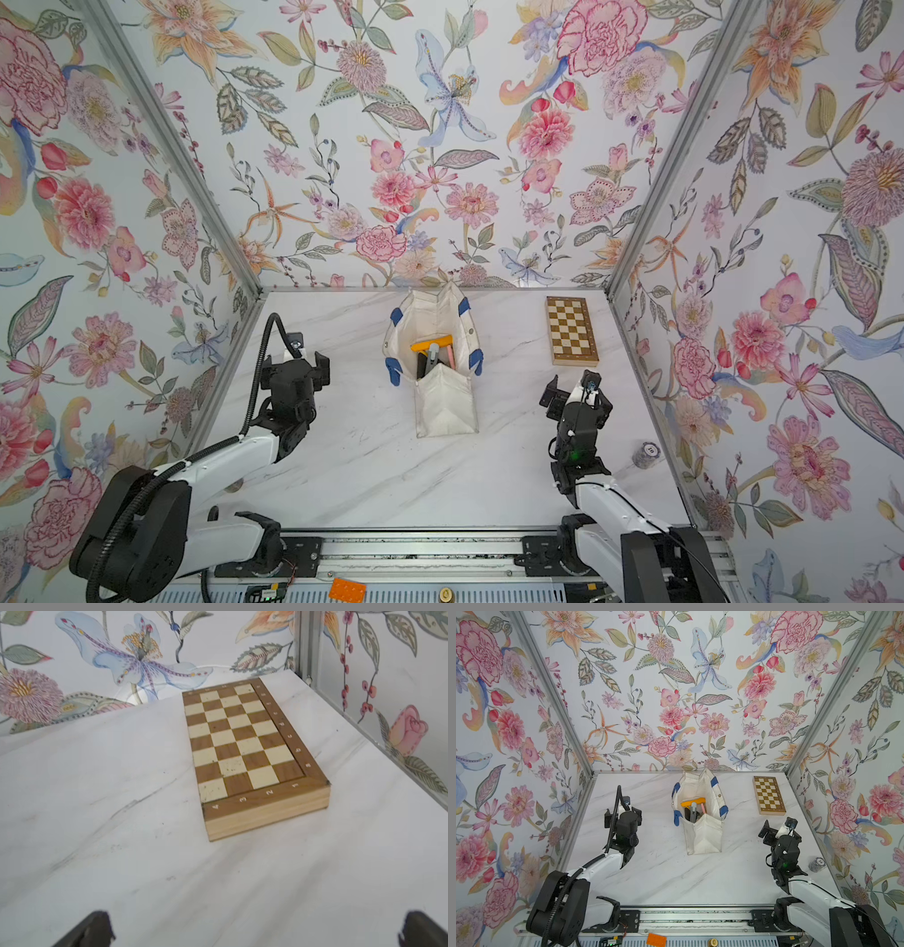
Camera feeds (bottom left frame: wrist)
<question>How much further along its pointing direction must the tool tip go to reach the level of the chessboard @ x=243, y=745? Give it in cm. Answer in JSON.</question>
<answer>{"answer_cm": 25.5}</answer>
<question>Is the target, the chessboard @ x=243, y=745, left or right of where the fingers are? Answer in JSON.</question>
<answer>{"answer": "left"}</answer>
